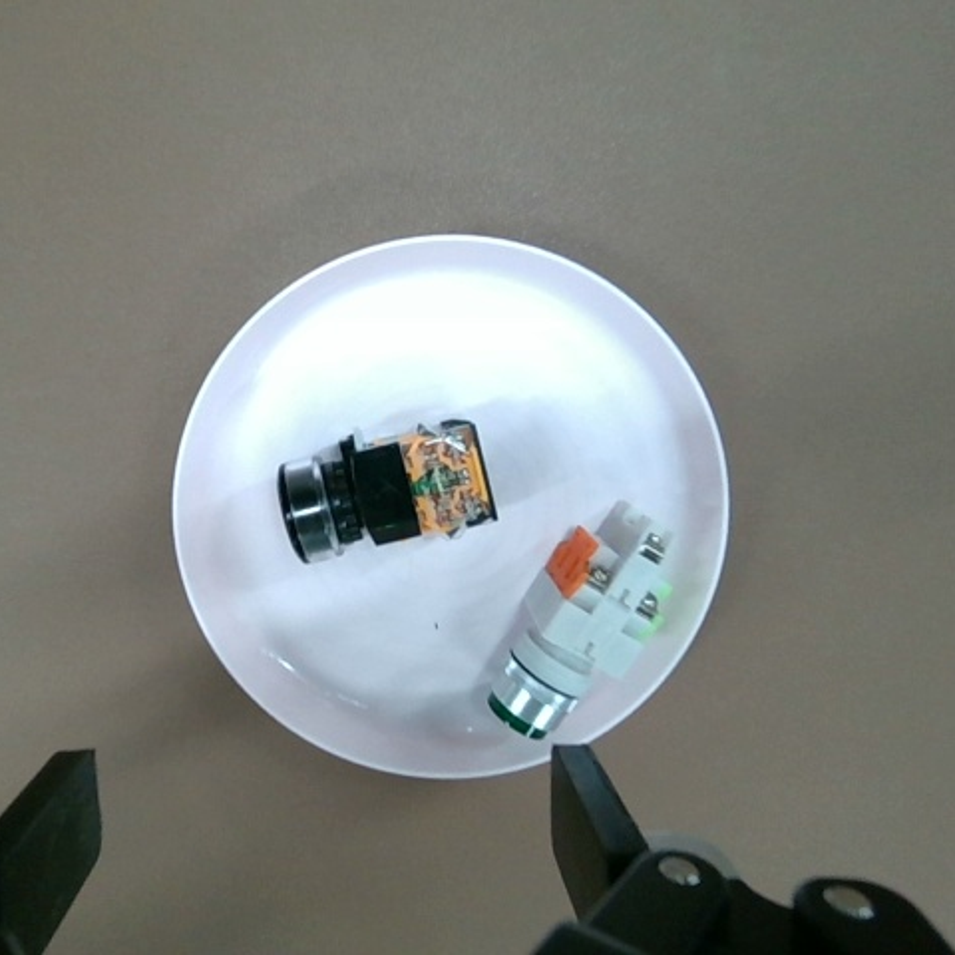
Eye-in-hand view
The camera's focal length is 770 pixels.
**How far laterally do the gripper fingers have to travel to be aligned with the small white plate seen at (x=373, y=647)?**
1.1 cm right.

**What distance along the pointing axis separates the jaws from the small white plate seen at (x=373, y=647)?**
11.6 cm.

